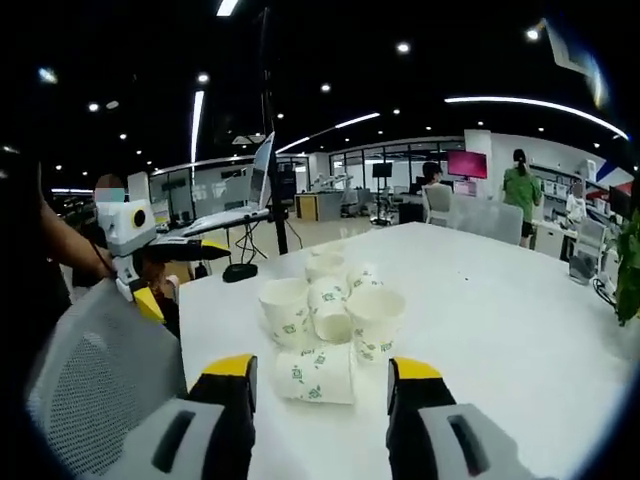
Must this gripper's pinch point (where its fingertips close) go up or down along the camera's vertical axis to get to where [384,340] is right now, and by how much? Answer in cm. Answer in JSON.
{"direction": "down", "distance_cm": 4.2}

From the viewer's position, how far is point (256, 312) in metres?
0.38

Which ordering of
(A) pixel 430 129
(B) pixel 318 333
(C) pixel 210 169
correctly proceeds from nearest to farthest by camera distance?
(B) pixel 318 333 < (A) pixel 430 129 < (C) pixel 210 169

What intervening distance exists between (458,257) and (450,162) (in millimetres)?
2432

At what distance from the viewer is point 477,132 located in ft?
9.91

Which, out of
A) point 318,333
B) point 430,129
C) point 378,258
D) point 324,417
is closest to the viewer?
point 324,417

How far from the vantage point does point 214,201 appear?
4.84 m

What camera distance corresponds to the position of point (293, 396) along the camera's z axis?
0.18 metres

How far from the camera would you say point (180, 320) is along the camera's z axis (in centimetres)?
34.3

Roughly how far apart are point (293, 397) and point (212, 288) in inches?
15.21

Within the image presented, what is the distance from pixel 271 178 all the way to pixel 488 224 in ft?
3.42

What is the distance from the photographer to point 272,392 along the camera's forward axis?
208mm

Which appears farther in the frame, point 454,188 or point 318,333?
point 454,188

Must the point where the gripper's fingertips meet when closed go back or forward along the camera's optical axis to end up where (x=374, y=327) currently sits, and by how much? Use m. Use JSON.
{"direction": "forward", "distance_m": 0.088}

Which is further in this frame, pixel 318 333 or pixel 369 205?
pixel 369 205

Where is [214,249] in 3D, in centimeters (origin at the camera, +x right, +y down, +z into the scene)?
(-15.8, -1.1, 28.9)

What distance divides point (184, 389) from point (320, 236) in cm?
345.3

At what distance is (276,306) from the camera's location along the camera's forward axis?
256mm

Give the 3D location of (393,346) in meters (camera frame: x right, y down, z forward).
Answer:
(0.107, 0.130, 0.273)

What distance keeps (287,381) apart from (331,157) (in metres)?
5.72

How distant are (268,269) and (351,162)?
5203mm

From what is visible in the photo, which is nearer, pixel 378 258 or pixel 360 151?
pixel 378 258

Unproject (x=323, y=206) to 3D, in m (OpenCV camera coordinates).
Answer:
(0.082, -1.159, 4.756)

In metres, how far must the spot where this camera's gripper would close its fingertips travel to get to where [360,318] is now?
0.10

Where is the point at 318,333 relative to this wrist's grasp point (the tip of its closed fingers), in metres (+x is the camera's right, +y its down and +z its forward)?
(-0.013, 0.056, 0.165)

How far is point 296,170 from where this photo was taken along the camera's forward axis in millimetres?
5066

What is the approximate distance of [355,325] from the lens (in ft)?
0.76
